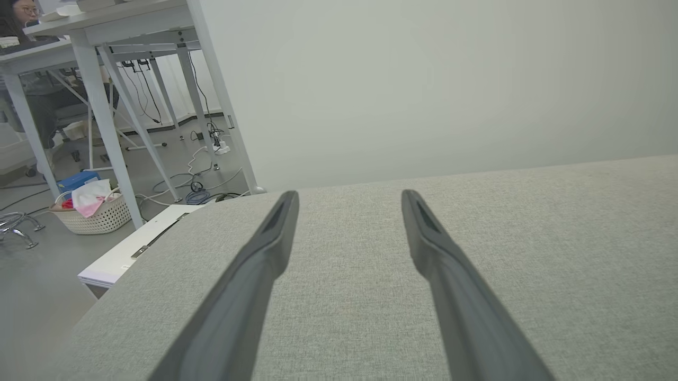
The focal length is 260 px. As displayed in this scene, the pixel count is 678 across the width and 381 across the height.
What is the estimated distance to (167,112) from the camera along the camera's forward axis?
245.0 cm

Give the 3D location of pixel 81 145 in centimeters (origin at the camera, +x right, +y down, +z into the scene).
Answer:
(-224.5, -30.7, 215.5)

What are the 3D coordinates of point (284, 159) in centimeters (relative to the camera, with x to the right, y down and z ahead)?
(-15.0, -6.1, 70.8)

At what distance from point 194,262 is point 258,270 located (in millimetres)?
319

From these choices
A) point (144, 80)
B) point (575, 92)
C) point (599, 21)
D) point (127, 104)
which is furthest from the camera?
point (144, 80)

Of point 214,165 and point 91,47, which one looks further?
point 214,165

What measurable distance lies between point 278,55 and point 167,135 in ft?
8.143

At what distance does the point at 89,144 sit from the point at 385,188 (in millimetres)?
2560

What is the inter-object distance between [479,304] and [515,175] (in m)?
0.432

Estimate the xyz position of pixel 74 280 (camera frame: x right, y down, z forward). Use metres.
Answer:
(-0.988, 0.373, 0.910)

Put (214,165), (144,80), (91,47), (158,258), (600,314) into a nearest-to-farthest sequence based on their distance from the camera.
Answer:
1. (600,314)
2. (158,258)
3. (91,47)
4. (214,165)
5. (144,80)

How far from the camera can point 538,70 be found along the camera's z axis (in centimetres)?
55.1

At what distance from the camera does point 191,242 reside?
376 millimetres

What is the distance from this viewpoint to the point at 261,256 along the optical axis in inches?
2.89

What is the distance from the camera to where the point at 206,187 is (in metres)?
1.447

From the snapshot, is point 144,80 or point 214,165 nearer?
point 214,165

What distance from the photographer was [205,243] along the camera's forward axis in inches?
14.34

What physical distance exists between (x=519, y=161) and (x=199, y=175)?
64.00 inches

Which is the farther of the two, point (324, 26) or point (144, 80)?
point (144, 80)

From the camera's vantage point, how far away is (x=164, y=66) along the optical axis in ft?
8.011

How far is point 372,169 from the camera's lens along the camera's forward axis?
2.298 ft

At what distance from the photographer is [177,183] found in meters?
1.509

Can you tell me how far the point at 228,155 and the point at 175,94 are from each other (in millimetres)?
1328
